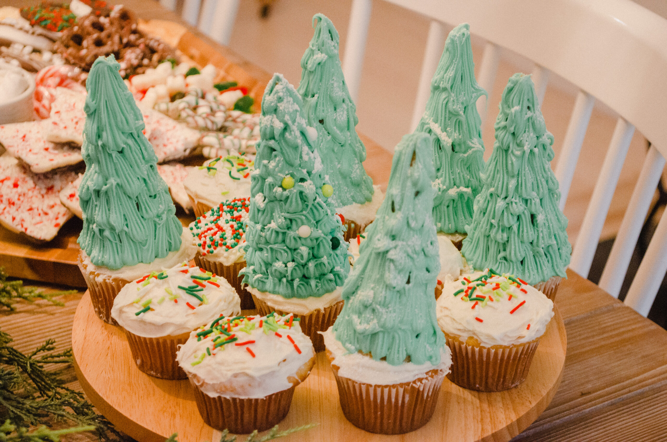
the cupcake frosting swirl @ (245,354) depth: 20.8 in
distance from camera to the brown paper cupcake liner @ (390,403): 20.7 in
which farther the spot at (174,236) or the christmas tree cupcake @ (393,307): The spot at (174,236)
the spot at (494,259) depth: 24.2 in
the spot at (290,125) distance to camera: 21.7 in
